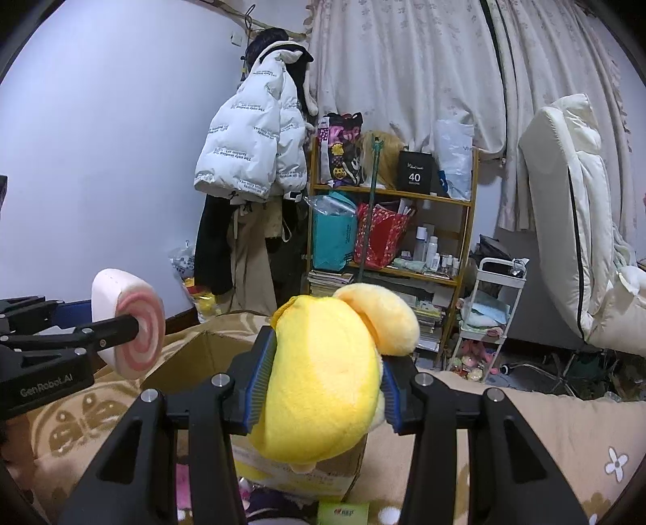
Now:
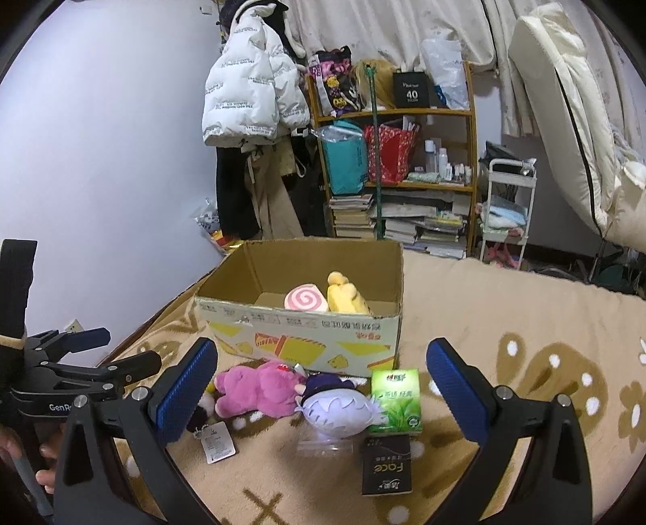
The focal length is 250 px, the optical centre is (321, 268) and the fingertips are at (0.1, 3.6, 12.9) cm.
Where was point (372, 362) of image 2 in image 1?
[320, 494]
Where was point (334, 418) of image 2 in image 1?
out of view
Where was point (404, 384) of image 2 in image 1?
[352, 518]
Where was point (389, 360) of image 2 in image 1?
[338, 496]
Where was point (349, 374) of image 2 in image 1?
[295, 495]
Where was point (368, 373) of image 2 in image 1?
[315, 498]
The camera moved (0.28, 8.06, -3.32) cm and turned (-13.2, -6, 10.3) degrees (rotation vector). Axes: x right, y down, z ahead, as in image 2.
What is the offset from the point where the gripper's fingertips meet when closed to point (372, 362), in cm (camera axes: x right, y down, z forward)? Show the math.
Match in image 1: (320, 494)
Lens distortion: too large to triangulate
Estimated depth ≈ 26.1 cm
Right of the camera ≈ 5.6 cm
Down from the camera ≈ 10.5 cm
From the fingertips = (right, down, depth) − fingertips = (5.6, 10.5, 26.1) − (0.1, 3.6, 12.9) = (5.5, 6.9, 13.2) cm
Between the fingers? no
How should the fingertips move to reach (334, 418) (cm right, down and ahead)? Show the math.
Match in image 1: out of view, so can't triangulate
Estimated depth ≈ 18.7 cm
Right of the camera ≈ 1.1 cm
Down from the camera ≈ 12.9 cm
From the fingertips = (right, down, depth) − fingertips = (1.1, 12.9, 18.7) − (0.1, 3.6, 12.9) = (1.0, 9.3, 5.8) cm
Between the fingers? no
